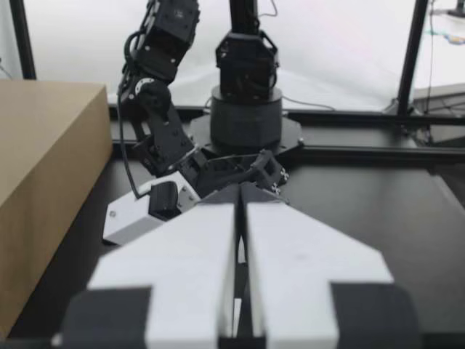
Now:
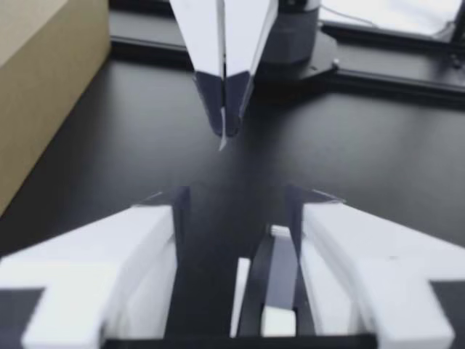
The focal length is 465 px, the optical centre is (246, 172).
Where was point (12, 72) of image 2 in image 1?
[43, 170]
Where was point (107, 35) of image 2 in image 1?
[110, 139]
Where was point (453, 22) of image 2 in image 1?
[396, 99]
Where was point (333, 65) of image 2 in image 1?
[299, 142]
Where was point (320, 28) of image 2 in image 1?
[286, 115]
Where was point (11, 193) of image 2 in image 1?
[43, 270]
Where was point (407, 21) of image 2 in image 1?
[359, 102]
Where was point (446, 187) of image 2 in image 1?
[404, 228]
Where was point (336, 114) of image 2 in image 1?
[307, 181]
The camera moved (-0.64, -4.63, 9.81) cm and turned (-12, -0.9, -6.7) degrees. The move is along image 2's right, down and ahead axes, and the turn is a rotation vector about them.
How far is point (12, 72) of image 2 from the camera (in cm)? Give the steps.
In image 1: (43, 170)
Lens distortion: small
Without the rotation = (43, 170) rotated by (12, 0.9, 6.7) degrees = (53, 48)
Disparity in x = 53 - 12 = 41 px
Pixels from centre = 53 - 246 = -193 px
Depth = (focal length * move right - pixels from centre * move ahead) / disparity = (465 * (-0.64) - (-193) * 9.81) / 41 = (-297.6 - (-1893.33)) / 41 = 1595.73 / 41 = 38.9 cm
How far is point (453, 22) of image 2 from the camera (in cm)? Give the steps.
In image 1: (396, 99)
Lens distortion: small
Without the rotation = (396, 99) rotated by (12, 0.9, 6.7) degrees = (426, 14)
Disparity in x = 426 - 453 = -27 px
Pixels from centre = 426 - 246 = 180 px
Depth = (focal length * move right - pixels from centre * move ahead) / disparity = (465 * (-0.64) - 180 * 9.81) / (-27) = (-297.6 - 1765.8) / (-27) = -2063.4 / (-27) = 76.4 cm
